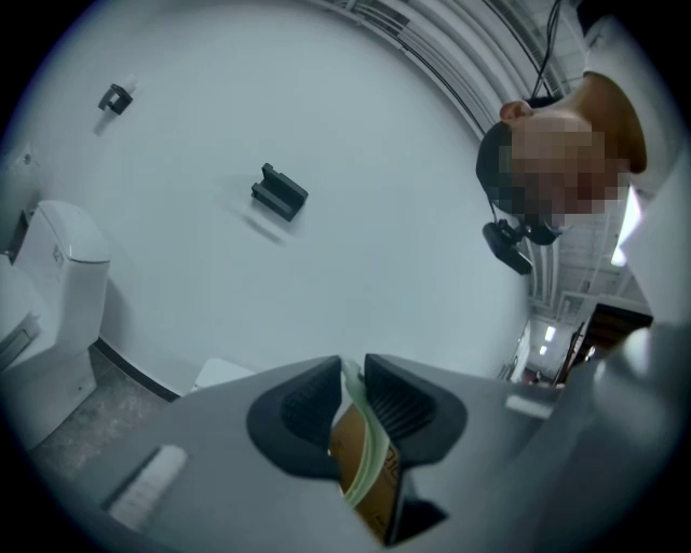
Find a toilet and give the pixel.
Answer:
(63,274)

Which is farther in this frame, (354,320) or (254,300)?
(354,320)

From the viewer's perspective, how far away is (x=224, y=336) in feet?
1.68

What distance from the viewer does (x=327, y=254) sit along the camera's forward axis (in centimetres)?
62.6

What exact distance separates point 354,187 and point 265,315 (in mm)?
627

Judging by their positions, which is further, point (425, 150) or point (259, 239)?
point (425, 150)

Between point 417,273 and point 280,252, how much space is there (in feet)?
2.14

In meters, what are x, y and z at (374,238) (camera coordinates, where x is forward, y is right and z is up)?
(0.689, 0.110, 0.167)

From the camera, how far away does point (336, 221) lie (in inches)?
24.49

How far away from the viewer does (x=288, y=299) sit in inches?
23.28

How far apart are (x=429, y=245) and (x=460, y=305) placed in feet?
1.76

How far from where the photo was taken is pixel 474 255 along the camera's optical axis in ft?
3.29

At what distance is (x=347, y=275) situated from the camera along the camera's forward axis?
0.67 m

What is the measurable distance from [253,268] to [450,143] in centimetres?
140.5

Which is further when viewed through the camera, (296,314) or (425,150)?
(425,150)

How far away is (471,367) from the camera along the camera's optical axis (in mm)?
1254

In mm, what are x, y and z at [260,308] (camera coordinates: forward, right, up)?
(556, -327, -119)

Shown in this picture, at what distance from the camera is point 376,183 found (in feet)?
2.17
